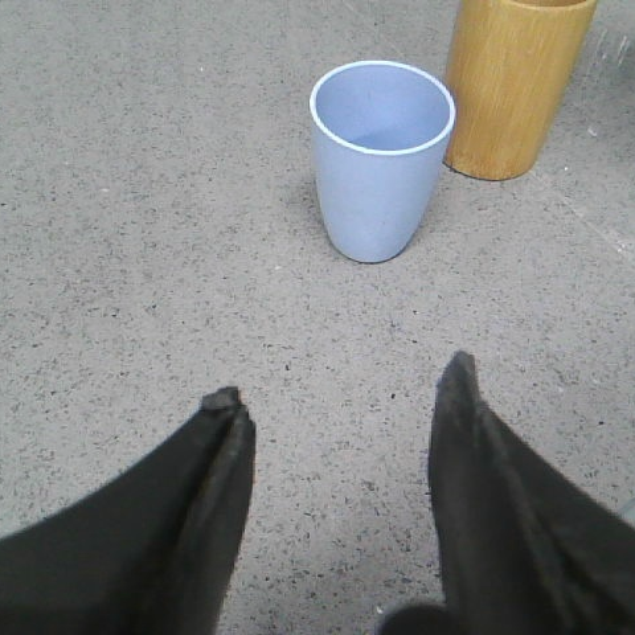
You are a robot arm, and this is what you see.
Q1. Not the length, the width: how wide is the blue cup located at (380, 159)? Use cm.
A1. 7.0

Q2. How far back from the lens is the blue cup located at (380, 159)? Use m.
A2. 0.328

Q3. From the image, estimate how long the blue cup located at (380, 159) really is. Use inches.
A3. 4.7

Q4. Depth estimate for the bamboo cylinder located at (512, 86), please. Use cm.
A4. 40.9

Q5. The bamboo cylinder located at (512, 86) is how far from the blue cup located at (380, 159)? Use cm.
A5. 13.3

